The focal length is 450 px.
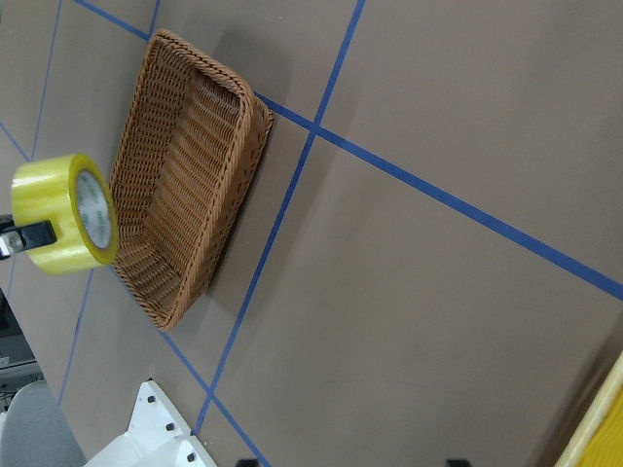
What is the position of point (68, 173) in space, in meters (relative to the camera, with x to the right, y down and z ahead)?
(-0.222, -0.053, 0.410)

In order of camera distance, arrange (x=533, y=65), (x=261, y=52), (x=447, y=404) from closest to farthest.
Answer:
(x=533, y=65)
(x=447, y=404)
(x=261, y=52)

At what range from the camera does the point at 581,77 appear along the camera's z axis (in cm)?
33.5

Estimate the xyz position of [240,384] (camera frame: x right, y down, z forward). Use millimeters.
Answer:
(-93, 201, 591)

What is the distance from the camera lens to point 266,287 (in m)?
0.56

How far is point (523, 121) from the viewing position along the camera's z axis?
0.36 m

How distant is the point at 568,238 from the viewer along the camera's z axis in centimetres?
34.2

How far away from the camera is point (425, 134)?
0.42 meters

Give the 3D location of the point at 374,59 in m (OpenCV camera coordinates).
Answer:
(0.063, -0.173, 0.451)

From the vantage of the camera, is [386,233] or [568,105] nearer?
[568,105]

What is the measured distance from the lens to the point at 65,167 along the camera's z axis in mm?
415

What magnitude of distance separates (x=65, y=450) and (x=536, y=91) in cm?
147.9

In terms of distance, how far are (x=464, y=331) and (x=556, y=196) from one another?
13.6 cm

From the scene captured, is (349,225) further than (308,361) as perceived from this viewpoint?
No

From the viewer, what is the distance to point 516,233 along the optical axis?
0.37 metres

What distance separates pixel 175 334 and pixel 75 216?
0.33m

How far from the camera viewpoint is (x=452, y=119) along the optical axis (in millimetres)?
400

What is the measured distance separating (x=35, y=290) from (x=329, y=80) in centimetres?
95.2

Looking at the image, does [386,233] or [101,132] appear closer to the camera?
[386,233]

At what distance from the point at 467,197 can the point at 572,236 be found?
0.287 ft

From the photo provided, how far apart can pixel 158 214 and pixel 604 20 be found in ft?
1.98

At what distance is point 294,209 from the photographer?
524 mm

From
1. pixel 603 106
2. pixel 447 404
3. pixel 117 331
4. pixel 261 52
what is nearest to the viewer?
pixel 603 106
